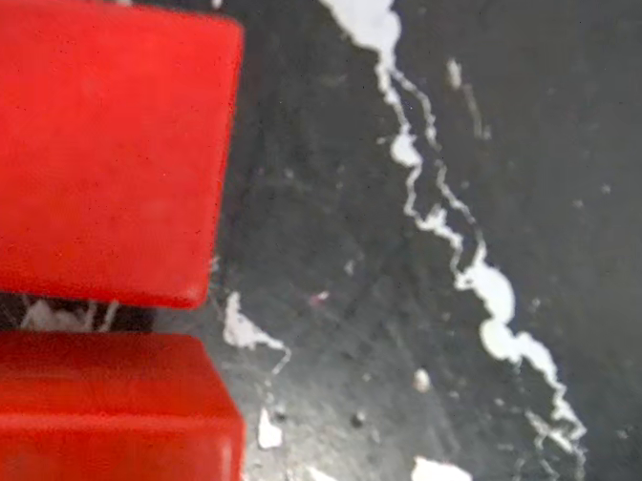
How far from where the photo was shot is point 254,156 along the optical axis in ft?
0.32

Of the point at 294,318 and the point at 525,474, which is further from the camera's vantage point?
the point at 525,474

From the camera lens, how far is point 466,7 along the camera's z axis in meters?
0.11

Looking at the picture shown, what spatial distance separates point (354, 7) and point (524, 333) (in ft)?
0.18

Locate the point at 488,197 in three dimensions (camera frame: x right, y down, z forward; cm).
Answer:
(2.3, -0.6, 11.4)

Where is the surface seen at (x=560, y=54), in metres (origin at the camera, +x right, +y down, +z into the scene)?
(0.032, -0.025, 0.116)

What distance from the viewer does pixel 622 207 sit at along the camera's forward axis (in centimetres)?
12.4

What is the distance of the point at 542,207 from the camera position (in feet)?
0.39

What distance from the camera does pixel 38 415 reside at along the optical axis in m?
0.06

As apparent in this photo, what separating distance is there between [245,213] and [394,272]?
0.03 meters

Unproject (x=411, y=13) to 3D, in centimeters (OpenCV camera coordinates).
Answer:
(1.1, -3.0, 10.5)

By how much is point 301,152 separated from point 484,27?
0.03m

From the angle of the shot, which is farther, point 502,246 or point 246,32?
point 502,246

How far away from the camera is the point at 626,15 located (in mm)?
119

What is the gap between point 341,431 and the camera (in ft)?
0.36

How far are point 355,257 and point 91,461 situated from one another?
5.7 centimetres

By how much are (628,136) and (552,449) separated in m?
0.05

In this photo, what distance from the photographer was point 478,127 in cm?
11.2

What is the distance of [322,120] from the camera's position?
10.2 centimetres
